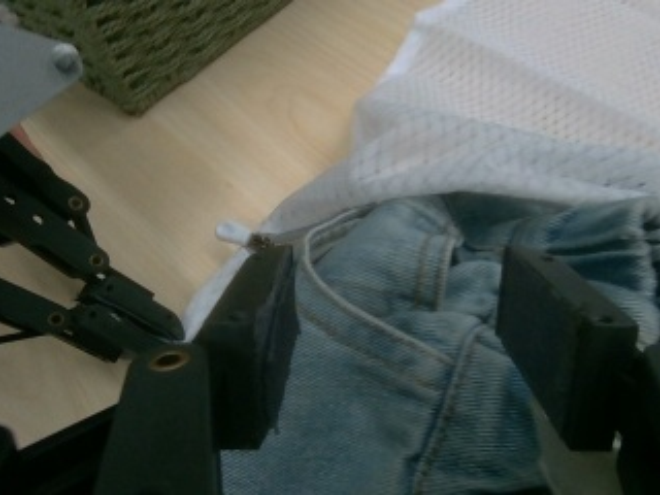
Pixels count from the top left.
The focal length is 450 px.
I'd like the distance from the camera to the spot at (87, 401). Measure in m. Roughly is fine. Its depth is about 0.19 m.
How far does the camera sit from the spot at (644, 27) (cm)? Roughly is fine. The spot at (644, 27) sits about 28 cm away.
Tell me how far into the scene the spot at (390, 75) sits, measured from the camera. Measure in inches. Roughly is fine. The camera is 10 in from the spot at (390, 75).
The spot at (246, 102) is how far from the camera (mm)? The spot at (246, 102) sits about 268 mm away.
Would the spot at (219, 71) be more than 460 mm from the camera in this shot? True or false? False
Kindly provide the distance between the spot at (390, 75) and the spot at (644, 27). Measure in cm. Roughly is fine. 17 cm
